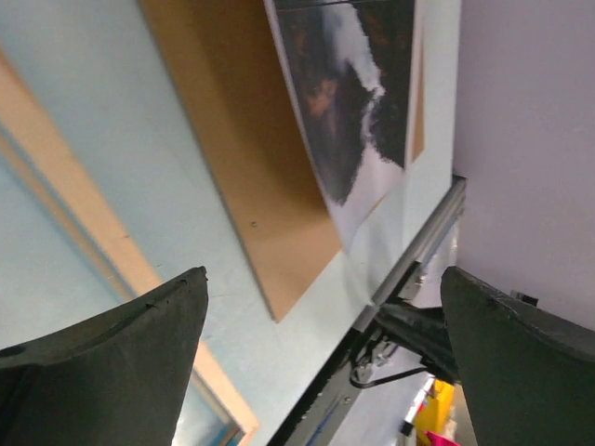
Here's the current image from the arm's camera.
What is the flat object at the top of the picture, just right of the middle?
It is a sheet with a mostly dark picture on it, with some white areas.

What is the distance between the point @ (414, 252) and the point @ (245, 158), measured point to point? Give it in cm.
41.0

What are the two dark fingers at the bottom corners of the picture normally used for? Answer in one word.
Gripping

Of the point @ (245, 158) and the point at (87, 20), which one is farther from the camera?
point @ (245, 158)

How far into the scene is the point @ (414, 252), counting from the camera? Give it in cm.
61.0

How much is the distance from the point at (564, 32) to the point at (553, 39)? Give it in cm.
1.4

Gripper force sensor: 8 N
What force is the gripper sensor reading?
8 N

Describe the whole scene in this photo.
Two dark gripper fingers reach in from the bottom corners over a pale blue-grey work surface. A brown board, a picture with dark and white areas, and light wooden strips lie on the surface. Past its edge there is a grey, blurry area with some yellow and red items near the bottom right.

